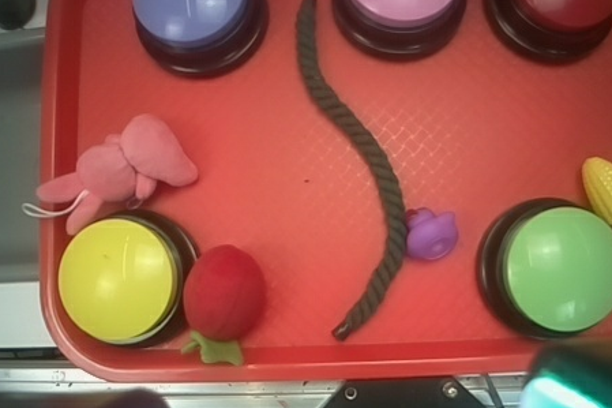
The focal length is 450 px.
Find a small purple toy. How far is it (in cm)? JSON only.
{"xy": [430, 236], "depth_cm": 26.0}
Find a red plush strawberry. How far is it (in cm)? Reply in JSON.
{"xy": [225, 295], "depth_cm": 24.1}
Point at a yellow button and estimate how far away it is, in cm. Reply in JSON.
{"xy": [117, 280], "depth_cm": 24.5}
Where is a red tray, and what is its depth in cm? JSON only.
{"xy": [304, 168], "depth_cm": 27.8}
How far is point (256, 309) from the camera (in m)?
0.25
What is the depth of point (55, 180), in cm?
24.9
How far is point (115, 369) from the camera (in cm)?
26.3
